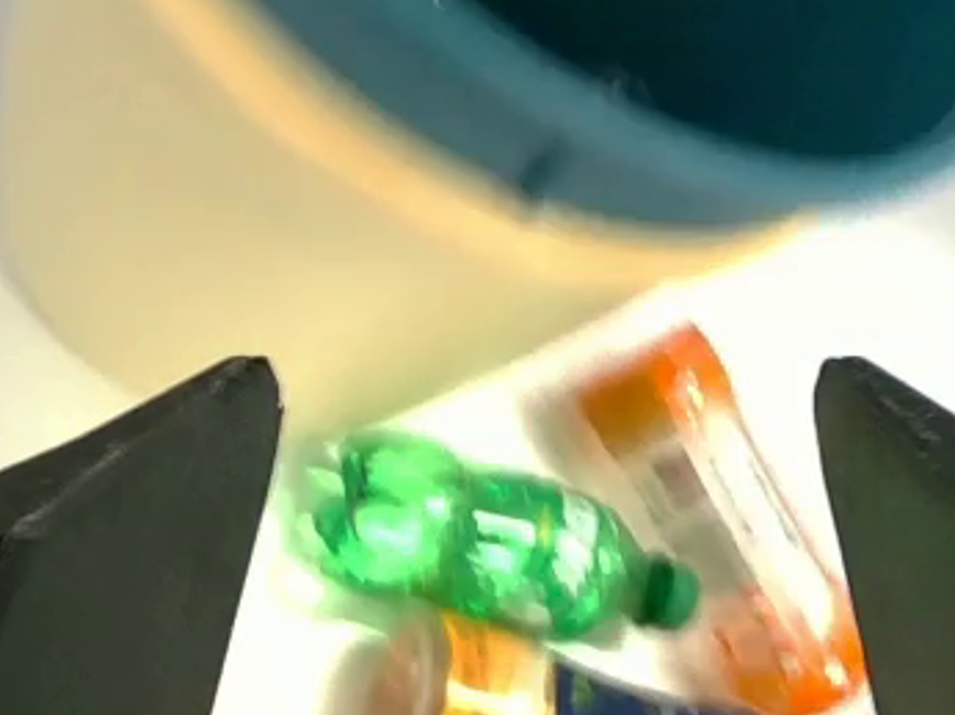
If this image were a map with north pointing up, which of the green bottle at (512, 547) or the orange bottle at (661, 420) would lie further north? Answer in JSON.

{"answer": "the orange bottle"}

To move the view from the orange bottle at (661, 420) over to the green bottle at (512, 547), should the frame pan left or right? Answer in JSON.

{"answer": "left"}

Moving from the green bottle at (512, 547) to the orange bottle at (661, 420), does the horizontal pixel coordinate increase? Answer in JSON.

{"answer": "yes"}

To push the bin at (291, 153) off the farther of the photo's left and right edges, which side of it do I poke, right or left? Answer in JSON.

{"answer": "left"}

